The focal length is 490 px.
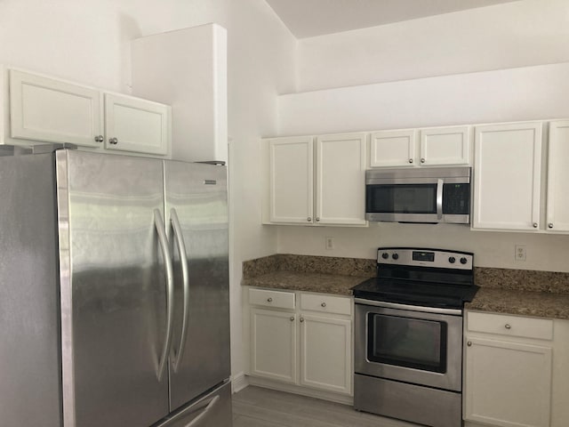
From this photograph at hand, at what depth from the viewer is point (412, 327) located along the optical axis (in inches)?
131

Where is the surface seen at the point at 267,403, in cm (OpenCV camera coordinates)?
(-13, 143, 370)

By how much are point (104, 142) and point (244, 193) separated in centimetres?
170

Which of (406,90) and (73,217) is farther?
(406,90)

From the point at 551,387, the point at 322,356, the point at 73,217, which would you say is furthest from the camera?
the point at 322,356

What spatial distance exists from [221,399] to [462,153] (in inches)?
88.0

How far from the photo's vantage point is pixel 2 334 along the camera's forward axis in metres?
1.78

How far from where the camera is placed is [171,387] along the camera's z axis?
204cm

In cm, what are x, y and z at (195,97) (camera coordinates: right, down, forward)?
(-49, -63, 267)

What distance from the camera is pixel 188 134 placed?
8.91 feet

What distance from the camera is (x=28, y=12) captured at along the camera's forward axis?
226 cm

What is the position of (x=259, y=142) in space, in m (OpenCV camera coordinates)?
(-0.21, -0.59, 4.14)

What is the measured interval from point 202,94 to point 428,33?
228 centimetres

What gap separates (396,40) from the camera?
13.6 ft

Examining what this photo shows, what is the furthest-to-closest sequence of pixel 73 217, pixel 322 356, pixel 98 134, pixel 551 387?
pixel 322 356 > pixel 551 387 > pixel 98 134 > pixel 73 217

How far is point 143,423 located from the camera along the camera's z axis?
191cm

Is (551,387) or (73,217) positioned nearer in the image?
(73,217)

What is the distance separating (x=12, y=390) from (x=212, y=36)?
73.2 inches

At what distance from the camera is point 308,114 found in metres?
4.29

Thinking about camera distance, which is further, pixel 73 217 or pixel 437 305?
pixel 437 305

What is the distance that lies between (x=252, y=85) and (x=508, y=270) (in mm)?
2434

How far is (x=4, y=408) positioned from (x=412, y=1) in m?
3.67

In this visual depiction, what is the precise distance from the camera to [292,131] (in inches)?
172
